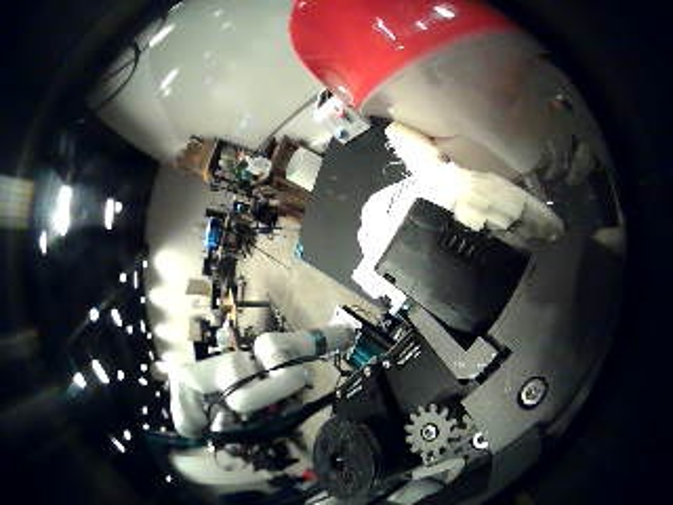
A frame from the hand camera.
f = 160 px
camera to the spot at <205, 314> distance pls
It's 14.6 ft away.
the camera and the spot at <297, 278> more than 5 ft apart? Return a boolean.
true
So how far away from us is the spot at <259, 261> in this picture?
It's roughly 11.5 ft from the lens.
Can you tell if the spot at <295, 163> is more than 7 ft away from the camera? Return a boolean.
false
